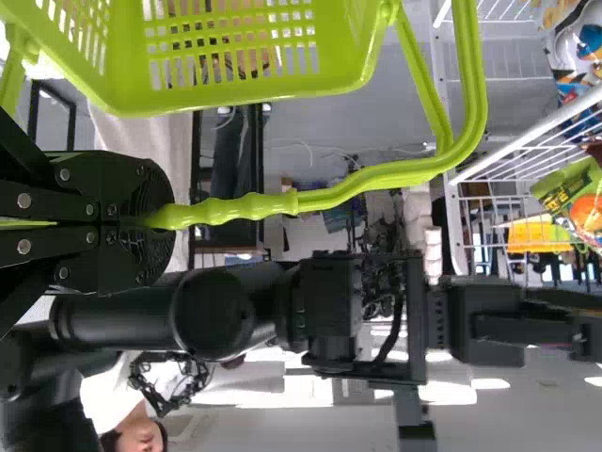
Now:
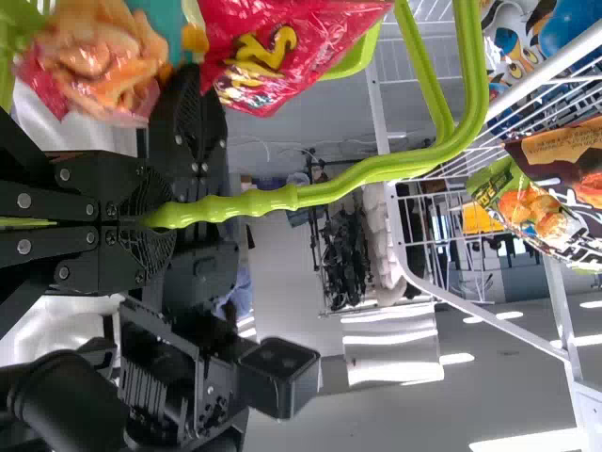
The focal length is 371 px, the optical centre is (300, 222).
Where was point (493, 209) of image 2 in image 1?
[563, 216]
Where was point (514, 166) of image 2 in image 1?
[594, 169]
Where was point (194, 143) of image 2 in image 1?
moved
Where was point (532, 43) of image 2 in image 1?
out of view
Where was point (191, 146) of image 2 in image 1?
moved
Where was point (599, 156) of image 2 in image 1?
out of view
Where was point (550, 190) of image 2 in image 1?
out of view
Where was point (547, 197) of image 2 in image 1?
out of view
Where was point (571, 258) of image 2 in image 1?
out of view
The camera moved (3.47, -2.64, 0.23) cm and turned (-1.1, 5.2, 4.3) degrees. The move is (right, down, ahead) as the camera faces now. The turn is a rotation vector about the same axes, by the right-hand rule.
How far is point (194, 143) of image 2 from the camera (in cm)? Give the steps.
Same point in image 1: it moved, so can't triangulate
Estimated depth ≈ 24.6 cm
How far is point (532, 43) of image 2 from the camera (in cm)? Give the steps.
Same point in image 1: out of view, so can't triangulate
Estimated depth ≈ 44.5 cm
